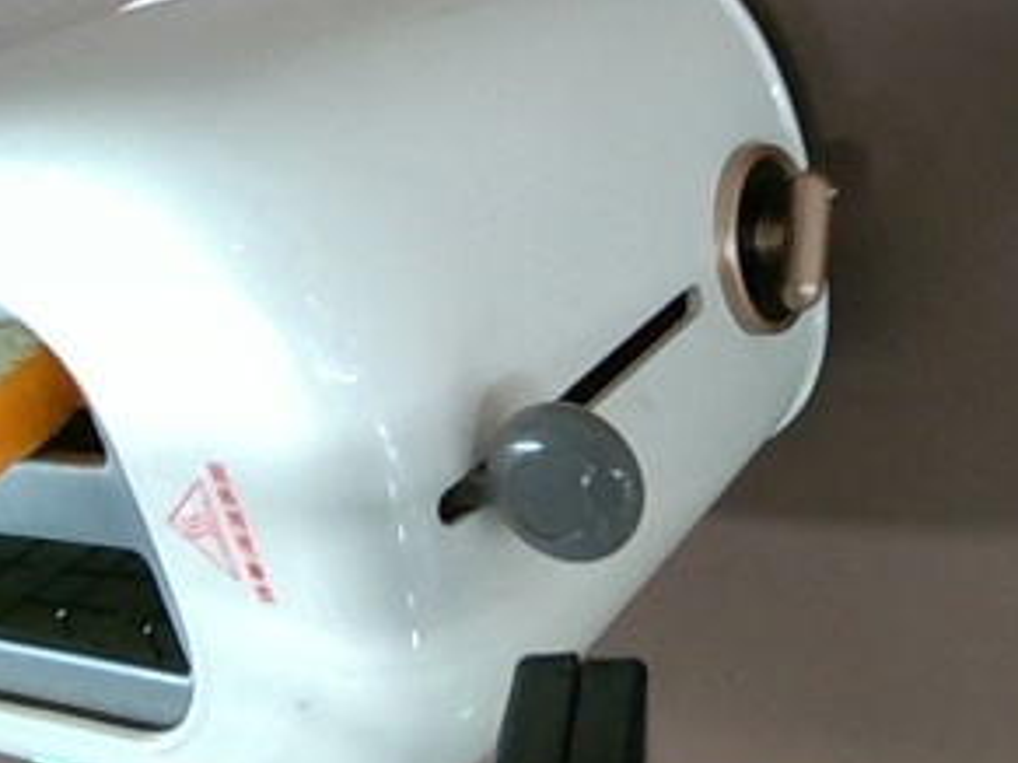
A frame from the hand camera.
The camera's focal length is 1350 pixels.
How wide does the hand have to open to take the toaster button at x=564, y=481?
A) 71 millimetres B) 41 millimetres C) 122 millimetres D) 24 millimetres
D)
Compare the depth of the toaster button at x=564, y=481 and the tan round dial at x=774, y=243. Which is farther?
A) the toaster button B) the tan round dial
B)
Calculate the distance from the toaster button at x=564, y=481 to the tan round dial at x=774, y=243.
A) 99 millimetres B) 30 millimetres C) 44 millimetres D) 66 millimetres
A)
